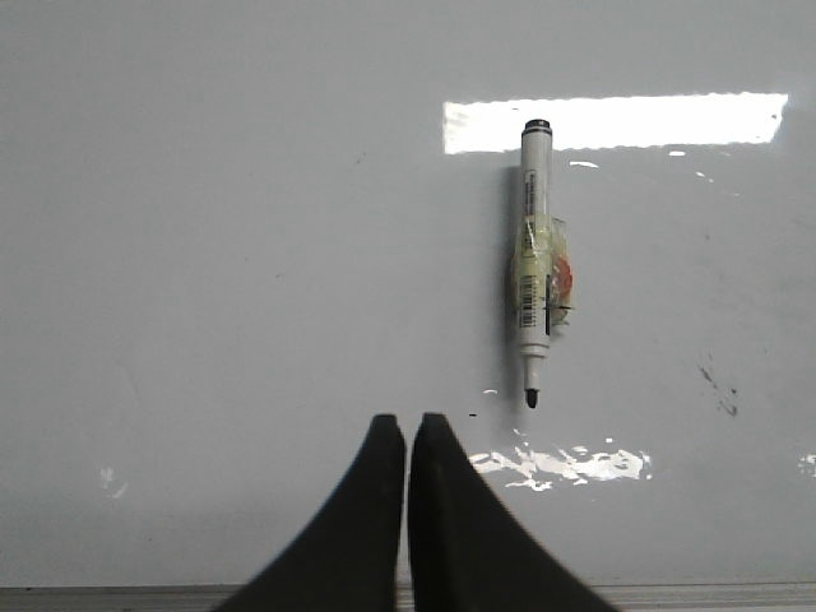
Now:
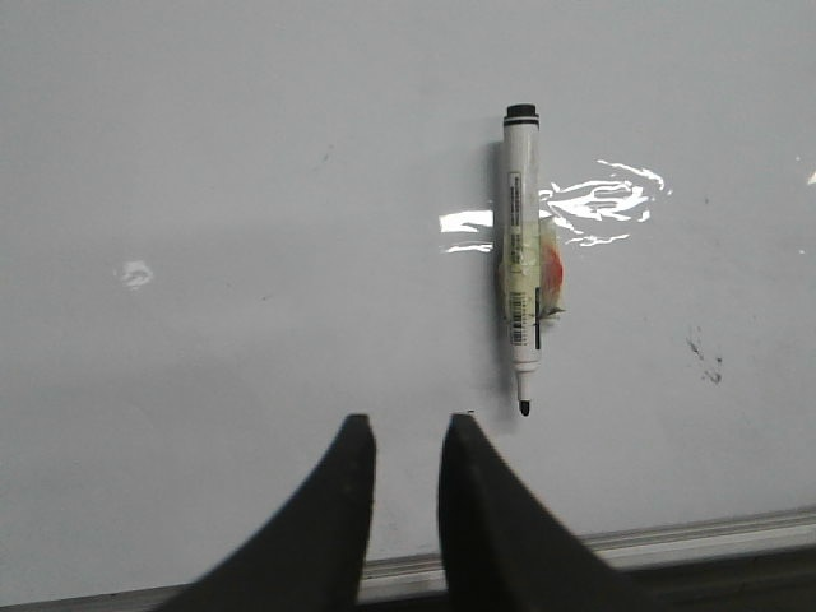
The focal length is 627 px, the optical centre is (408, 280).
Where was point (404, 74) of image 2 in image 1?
[437, 107]
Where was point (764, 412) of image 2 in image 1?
[787, 454]
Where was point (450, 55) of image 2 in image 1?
[477, 98]
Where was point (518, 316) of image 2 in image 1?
[528, 299]
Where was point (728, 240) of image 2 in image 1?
[731, 275]
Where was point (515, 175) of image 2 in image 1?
[531, 172]
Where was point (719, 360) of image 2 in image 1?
[734, 391]
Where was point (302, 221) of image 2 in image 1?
[328, 210]
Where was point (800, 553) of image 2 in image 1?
out of view
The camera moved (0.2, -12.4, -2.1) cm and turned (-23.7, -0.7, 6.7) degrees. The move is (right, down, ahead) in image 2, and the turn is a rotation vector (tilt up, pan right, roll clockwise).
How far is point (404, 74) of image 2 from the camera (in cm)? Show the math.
Same point in image 1: (437, 107)
Lens distortion: small
Without the rotation = (437, 107) rotated by (23.7, 0.7, -6.7) degrees = (410, -233)
Disparity in y = -233 - 74 = -307 px
Pixels from centre = -233 - 280 = -513 px
Depth = (focal length * move down - pixels from centre * move ahead) / disparity = (627 * (-12.4) - (-513) * (-2.1)) / (-307) = (-7774.8 - 1077.3) / (-307) = -8852.1 / (-307) = 28.8 cm
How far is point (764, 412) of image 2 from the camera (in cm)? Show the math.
Same point in image 1: (787, 454)
Lens distortion: small
Without the rotation = (787, 454) rotated by (23.7, 0.7, -6.7) degrees = (795, 145)
Disparity in y = 145 - 412 = -267 px
Pixels from centre = 145 - 280 = -135 px
Depth = (focal length * move down - pixels from centre * move ahead) / disparity = (627 * (-12.4) - (-135) * (-2.1)) / (-267) = (-7774.8 - 283.5) / (-267) = -8058.3 / (-267) = 30.2 cm
